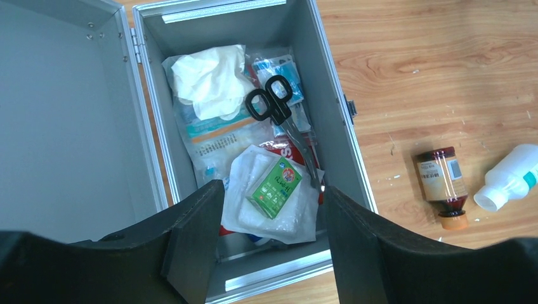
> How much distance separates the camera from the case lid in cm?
~20.4 cm
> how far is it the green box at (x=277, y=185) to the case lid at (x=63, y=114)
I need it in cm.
~18.8 cm
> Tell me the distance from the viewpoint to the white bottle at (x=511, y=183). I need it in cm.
~33.0 cm
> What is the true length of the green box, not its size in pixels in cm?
~5.6 cm
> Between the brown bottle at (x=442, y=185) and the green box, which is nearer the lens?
the green box
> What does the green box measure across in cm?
~3.2 cm
